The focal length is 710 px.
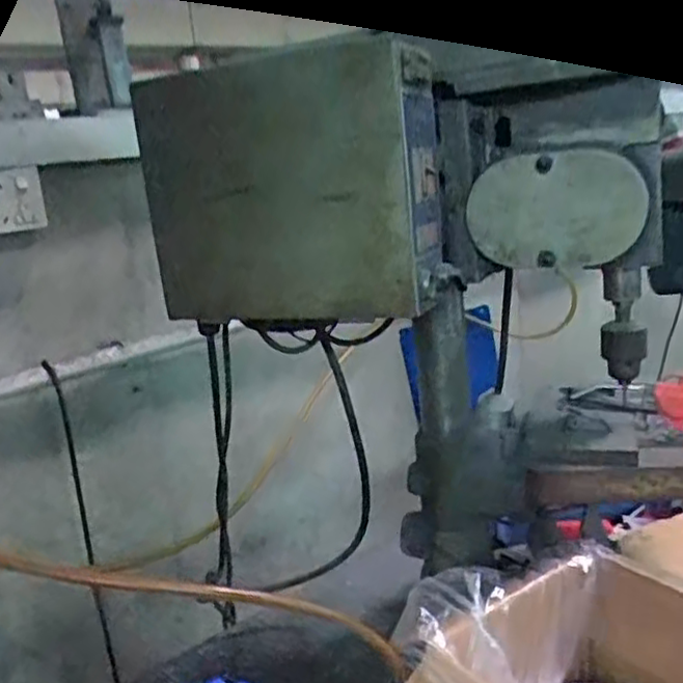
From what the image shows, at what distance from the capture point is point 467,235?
809 mm

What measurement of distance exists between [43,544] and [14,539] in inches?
1.72

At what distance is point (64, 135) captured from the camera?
1055 mm

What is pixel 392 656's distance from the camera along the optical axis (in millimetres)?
668

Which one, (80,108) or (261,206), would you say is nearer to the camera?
(261,206)

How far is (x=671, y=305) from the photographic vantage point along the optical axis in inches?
60.20

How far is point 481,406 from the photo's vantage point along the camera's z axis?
1.053 meters

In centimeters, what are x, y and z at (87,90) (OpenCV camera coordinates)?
(-46.9, -46.3, 131.4)

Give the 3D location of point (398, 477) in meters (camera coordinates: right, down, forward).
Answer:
(0.106, 0.255, 1.331)

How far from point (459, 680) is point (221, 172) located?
0.532m

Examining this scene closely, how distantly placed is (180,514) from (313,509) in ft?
0.952

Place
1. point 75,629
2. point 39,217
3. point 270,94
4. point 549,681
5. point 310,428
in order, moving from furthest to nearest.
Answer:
point 310,428 > point 75,629 > point 39,217 > point 549,681 > point 270,94

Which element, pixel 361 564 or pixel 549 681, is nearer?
pixel 549 681

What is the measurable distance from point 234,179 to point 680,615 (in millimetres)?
644

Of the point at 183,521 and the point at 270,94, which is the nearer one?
the point at 270,94

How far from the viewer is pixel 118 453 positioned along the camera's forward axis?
3.693ft

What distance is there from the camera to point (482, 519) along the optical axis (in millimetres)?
975

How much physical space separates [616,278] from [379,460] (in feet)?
2.177

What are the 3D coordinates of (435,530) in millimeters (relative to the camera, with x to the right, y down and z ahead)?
(127, 256, 963)

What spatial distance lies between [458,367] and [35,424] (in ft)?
2.047

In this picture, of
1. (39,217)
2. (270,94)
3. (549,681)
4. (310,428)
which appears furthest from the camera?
(310,428)

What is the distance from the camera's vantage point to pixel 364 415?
126.2 cm

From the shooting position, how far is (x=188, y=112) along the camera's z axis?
0.699m
